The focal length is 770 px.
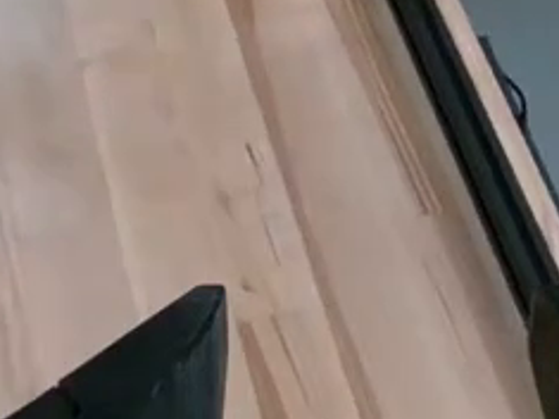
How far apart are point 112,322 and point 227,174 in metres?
0.097

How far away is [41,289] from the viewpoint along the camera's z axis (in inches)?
14.93

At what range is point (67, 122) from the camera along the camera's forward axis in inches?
16.37

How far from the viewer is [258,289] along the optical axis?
0.389m

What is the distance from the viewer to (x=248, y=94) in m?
0.433

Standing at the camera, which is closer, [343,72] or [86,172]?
[86,172]

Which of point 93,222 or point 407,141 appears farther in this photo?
point 407,141

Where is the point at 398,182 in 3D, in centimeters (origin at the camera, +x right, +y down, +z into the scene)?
(6.6, -1.5, 42.0)

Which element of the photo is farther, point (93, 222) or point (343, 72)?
point (343, 72)

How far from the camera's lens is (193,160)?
0.414 m

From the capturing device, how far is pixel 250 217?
1.326 feet

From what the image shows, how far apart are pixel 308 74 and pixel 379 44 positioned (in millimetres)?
50

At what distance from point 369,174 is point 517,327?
4.38 inches

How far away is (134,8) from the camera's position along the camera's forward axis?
449 millimetres

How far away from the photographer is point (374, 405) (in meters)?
0.372

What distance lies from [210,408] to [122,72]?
1.182ft

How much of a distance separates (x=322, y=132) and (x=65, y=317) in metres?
0.167

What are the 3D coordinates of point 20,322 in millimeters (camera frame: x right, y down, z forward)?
(-123, 53, 372)

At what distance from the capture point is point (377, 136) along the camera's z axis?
42.9cm

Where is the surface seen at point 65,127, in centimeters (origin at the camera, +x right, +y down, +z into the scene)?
(-11.4, -4.4, 41.5)

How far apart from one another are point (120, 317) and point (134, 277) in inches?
0.84
